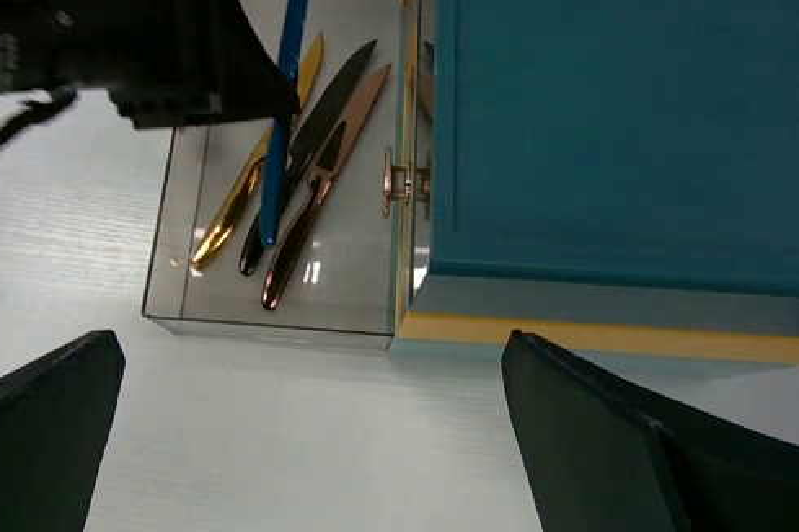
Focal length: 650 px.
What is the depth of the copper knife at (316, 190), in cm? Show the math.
Real size ~ 20.0 cm
Endpoints: (262, 303), (372, 74)
Size in the image = sqrt((372 - 262)**2 + (303 - 74)**2) = 254 px
Distance from the camera = focal length * real size / size in the image = 650 * 20.0 / 254 = 51.2 cm
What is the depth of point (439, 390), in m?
0.440
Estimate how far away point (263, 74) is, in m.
0.353
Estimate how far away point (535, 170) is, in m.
0.236
